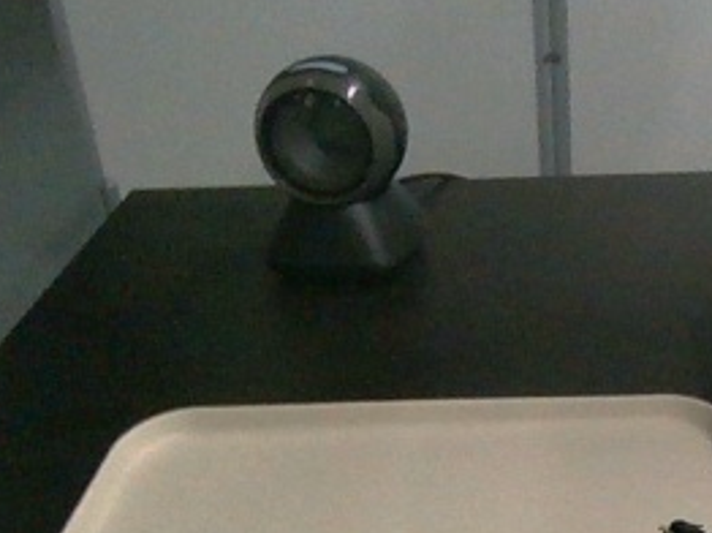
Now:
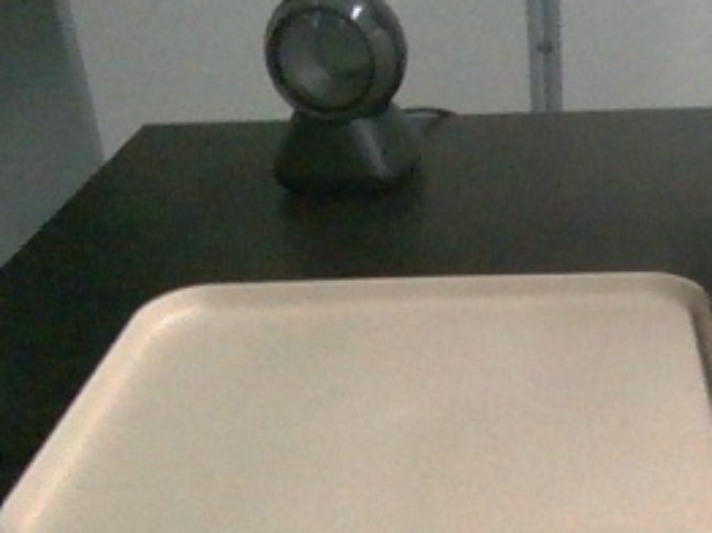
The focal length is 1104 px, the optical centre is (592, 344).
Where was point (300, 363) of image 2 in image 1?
[291, 505]
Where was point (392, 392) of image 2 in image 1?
out of view
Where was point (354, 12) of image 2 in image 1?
[350, 92]
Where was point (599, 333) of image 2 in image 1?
[615, 470]
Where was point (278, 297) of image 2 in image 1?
[269, 420]
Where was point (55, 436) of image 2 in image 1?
out of view
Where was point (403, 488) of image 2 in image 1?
out of view
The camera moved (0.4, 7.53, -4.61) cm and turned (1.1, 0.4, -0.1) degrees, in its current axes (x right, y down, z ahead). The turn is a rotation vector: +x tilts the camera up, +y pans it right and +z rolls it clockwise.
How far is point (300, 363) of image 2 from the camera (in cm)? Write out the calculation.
Same point in image 1: (291, 505)
Lens distortion: small
With the camera's turn undone = (291, 505) rotated by (-1.1, -0.4, 0.1) degrees = (281, 527)
Parallax in y = 527 - 363 = 164 px
Pixels from centre = 527 - 344 = 183 px
Depth = (focal length * move down - pixels from centre * move ahead) / parallax = (1104 * 7.53 - 183 * (-4.61)) / 164 = (8313.12 - (-843.63)) / 164 = 9156.75 / 164 = 55.8 cm
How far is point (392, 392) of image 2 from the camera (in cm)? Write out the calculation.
Same point in image 1: out of view, so can't triangulate
Depth by eye: about 52.5 cm
